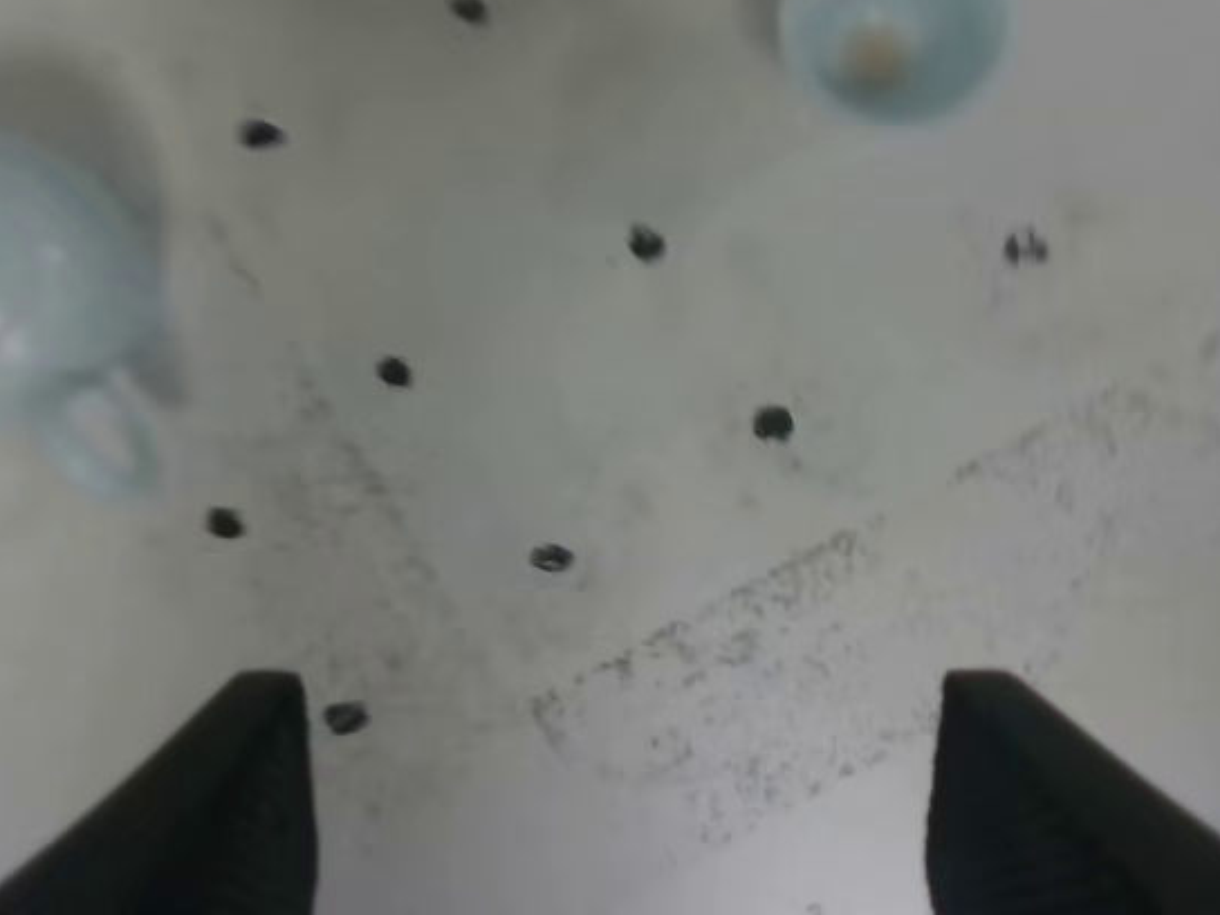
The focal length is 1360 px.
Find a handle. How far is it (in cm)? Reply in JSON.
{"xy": [111, 476], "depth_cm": 37.2}
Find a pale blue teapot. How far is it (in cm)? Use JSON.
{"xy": [12, 270], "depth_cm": 31.0}
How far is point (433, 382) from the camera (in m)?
0.369
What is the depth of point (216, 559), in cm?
37.1
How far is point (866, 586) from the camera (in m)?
0.362
